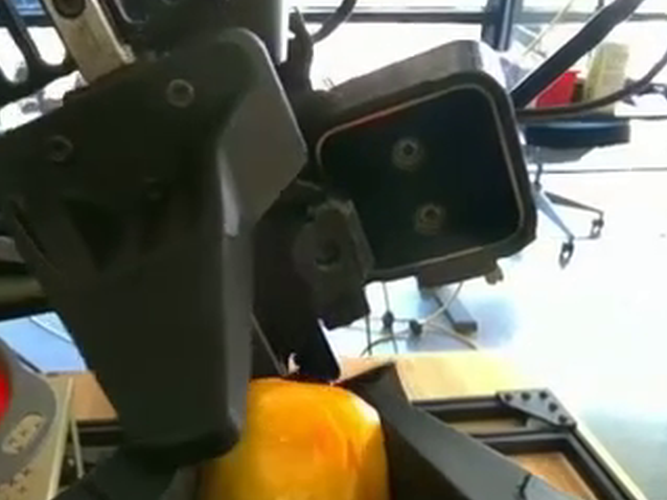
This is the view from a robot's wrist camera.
depth to point (379, 352): 2374 mm
deeper object, point (93, 457) vs point (120, 241): point (93, 457)
lens-to-point (613, 72) distance: 2342 mm
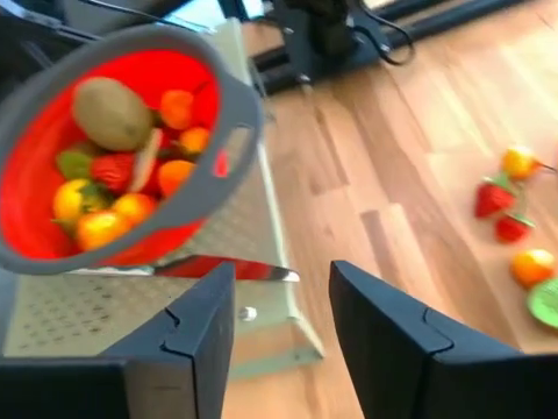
depth to point (277, 91): 542 mm
lens-to-point (315, 234) distance: 424 mm
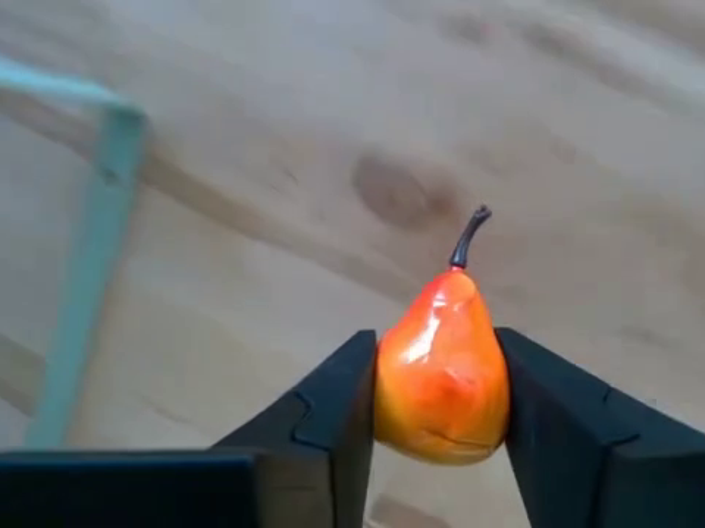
depth to point (281, 307): 165 mm
lens-to-point (570, 219) distance: 132 mm
